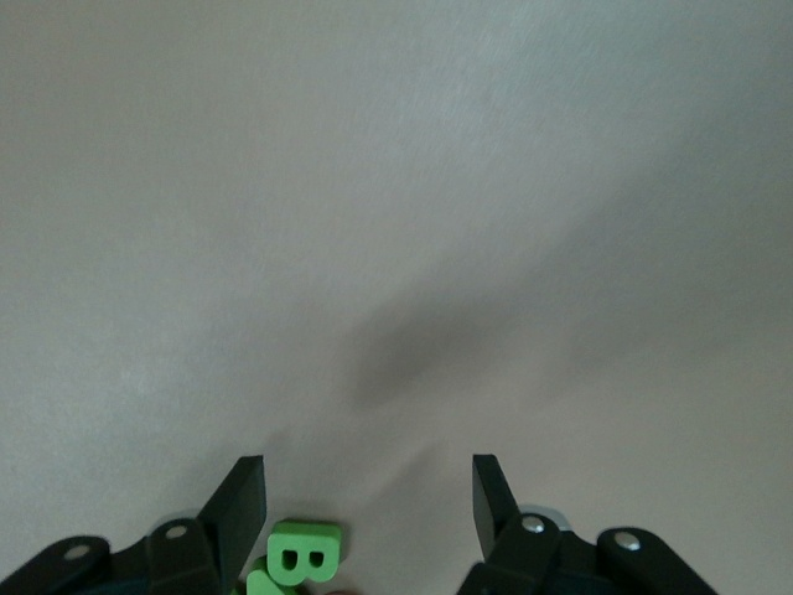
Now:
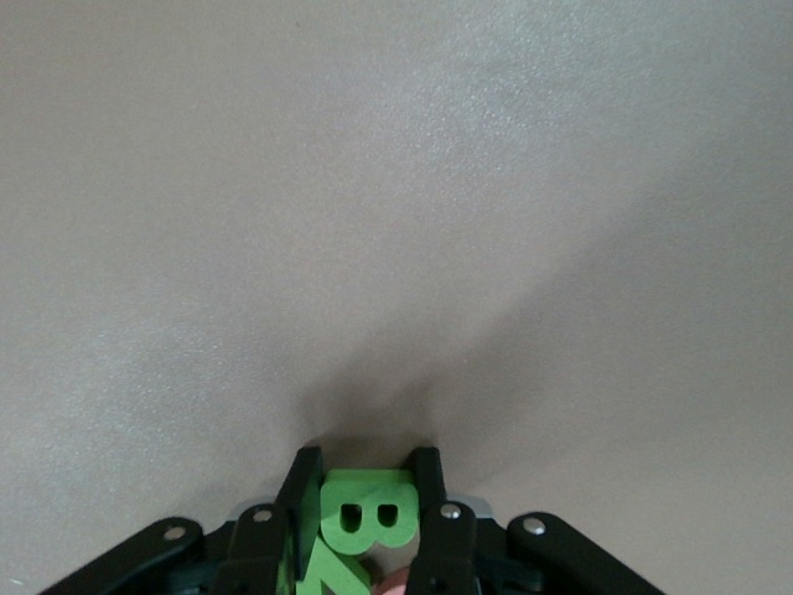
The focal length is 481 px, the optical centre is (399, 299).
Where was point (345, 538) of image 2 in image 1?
[284, 574]
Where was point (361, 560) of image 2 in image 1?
[296, 589]
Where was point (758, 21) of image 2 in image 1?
[584, 210]
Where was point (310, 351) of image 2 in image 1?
[257, 440]
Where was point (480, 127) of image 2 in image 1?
[381, 282]
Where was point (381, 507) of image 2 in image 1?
[311, 553]
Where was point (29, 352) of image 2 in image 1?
[46, 439]
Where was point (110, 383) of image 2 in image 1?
[108, 461]
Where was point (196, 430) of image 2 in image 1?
[173, 496]
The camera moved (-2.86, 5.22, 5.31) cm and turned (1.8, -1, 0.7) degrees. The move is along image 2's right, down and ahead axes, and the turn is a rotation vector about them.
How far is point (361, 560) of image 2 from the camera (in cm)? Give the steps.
Match in image 1: (296, 589)
Lens distortion: small
With the camera's turn undone = (296, 589) rotated by (-1.8, 1, -0.7) degrees = (306, 610)
Disparity in x = 306 − 361 = -55 px
Pixels from centre = 306 − 399 = -93 px
Depth = (focal length × move right − pixels from centre × move ahead) / disparity = (481 × (-2.86) − (-93) × 5.31) / (-55) = (-1375.66 − (-493.83)) / (-55) = -881.83 / (-55) = 16.0 cm
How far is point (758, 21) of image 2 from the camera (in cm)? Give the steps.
Match in image 1: (584, 210)
Lens distortion: small
With the camera's turn undone = (584, 210) rotated by (-1.8, 1, -0.7) degrees = (592, 223)
Disparity in y = 223 − 21 = 202 px
Pixels from centre = 223 − 299 = -76 px
Depth = (focal length × move down − pixels from centre × move ahead) / disparity = (481 × 5.22 − (-76) × 5.31) / 202 = (2510.82 − (-403.56)) / 202 = 2914.38 / 202 = 14.4 cm
